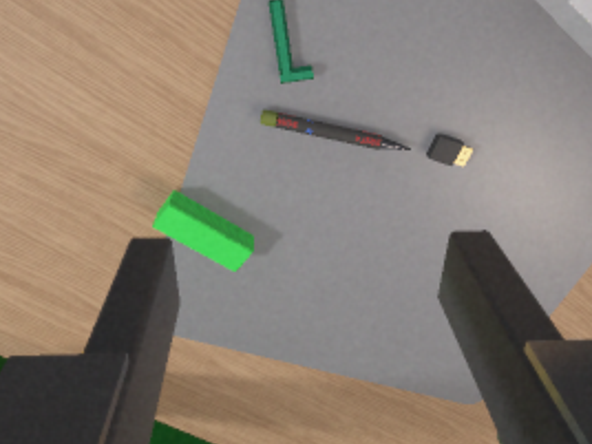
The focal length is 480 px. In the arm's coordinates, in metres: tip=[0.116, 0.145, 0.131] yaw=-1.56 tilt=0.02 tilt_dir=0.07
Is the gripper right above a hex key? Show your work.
Hex key: at (283, 45)
Where the gripper would land: (285, 66)
Offset right in the picture ~ -0.001 m
Offset up in the picture ~ 0.014 m
Picture right, in the arm's axes = (cos(yaw), sin(yaw)) = (cos(-1.56), sin(-1.56)) = (0.011, -1.000)
Picture up, in the arm's axes = (-sin(yaw), cos(yaw)) = (1.000, 0.011)
Move = offset right * picture right + offset up * picture up = -0.001 * (0.011, -1.000) + 0.014 * (1.000, 0.011) = (0.014, 0.001) m
New position = tip + move = (0.116, 0.145) + (0.014, 0.001) = (0.130, 0.146) m
Distance to move = sqrt(0.014**2 + 0.001**2) = 0.014 m
Lined up (within 0.02 m)? 0.014 < 0.02, so yes
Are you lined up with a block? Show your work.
Block: at (204, 230)
Where the gripper would land: (285, 66)
Offset right in the picture ~ -0.059 m
Offset up in the picture ~ -0.114 m
Picture right, in the arm's axes = (cos(yaw), sin(yaw)) = (cos(-1.56), sin(-1.56)) = (0.011, -1.000)
Picture up, in the arm's axes = (-sin(yaw), cos(yaw)) = (1.000, 0.011)
Move = offset right * picture right + offset up * picture up = -0.059 * (0.011, -1.000) + (-0.114) * (1.000, 0.011) = (-0.115, 0.058) m
New position = tip + move = (0.116, 0.145) + (-0.115, 0.058) = (0.001, 0.203) m
Distance to move = sqrt((-0.115)**2 + 0.058**2) = 0.129 m
Lined up (within 0.02 m)? 0.129 >= 0.02, so no
